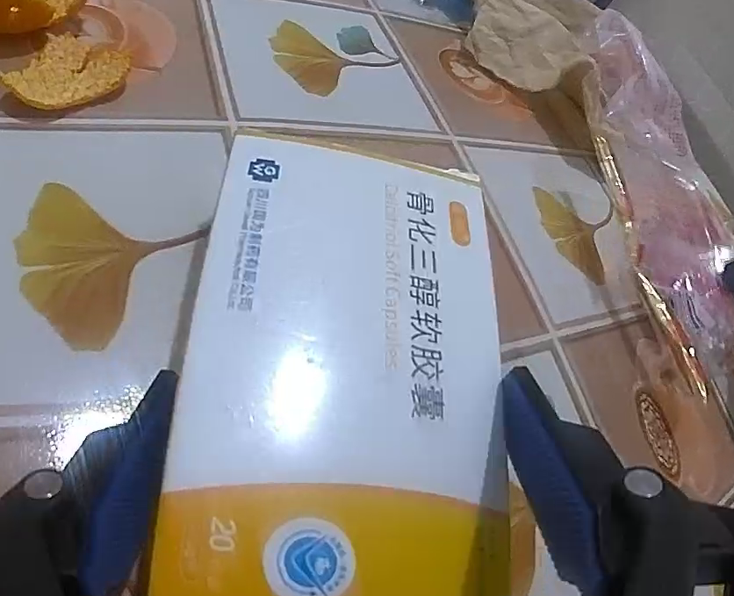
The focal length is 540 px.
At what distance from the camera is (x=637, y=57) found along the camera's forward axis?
10.67 inches

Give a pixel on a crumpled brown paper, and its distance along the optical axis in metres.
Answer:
(529,34), 0.275 metres

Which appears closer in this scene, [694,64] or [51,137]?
[51,137]

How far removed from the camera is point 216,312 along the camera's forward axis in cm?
10.6

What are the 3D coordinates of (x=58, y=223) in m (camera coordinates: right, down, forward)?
(-0.085, -0.019, 0.130)

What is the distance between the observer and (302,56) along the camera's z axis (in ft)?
0.703

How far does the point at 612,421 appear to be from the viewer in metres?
0.184

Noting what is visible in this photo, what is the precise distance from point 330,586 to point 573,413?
0.122 meters

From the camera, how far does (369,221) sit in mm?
127

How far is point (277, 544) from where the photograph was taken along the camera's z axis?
0.086 meters

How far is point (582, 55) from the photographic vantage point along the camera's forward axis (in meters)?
0.268

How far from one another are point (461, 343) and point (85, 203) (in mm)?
109

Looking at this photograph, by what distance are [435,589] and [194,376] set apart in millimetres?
60

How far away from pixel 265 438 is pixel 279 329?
23 millimetres

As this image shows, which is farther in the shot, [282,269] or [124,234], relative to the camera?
[124,234]

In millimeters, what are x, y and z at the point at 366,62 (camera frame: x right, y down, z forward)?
(0, -108, 232)

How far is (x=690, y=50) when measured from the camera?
1316mm
